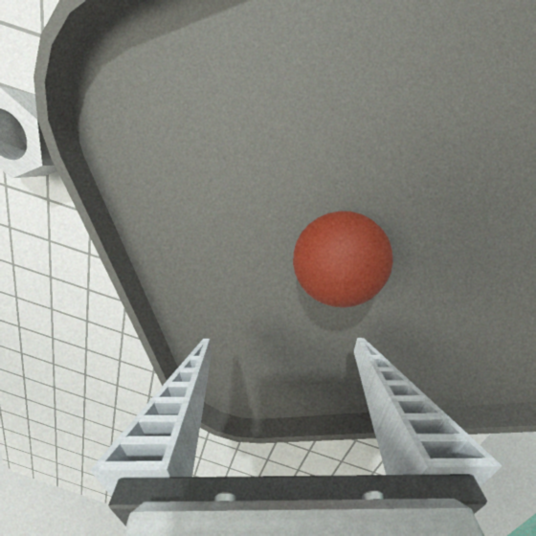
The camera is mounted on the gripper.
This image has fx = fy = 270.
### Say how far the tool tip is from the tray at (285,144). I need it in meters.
Estimated at 0.088 m.

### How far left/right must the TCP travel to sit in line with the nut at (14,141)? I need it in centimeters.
12.9 cm left.

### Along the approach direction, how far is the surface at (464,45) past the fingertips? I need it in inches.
Something like 1.8 in.

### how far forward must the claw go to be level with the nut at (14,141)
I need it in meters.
0.064 m ahead.

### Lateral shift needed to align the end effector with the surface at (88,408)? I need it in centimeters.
Something like 14.4 cm left.

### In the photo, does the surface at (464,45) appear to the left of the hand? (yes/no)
no

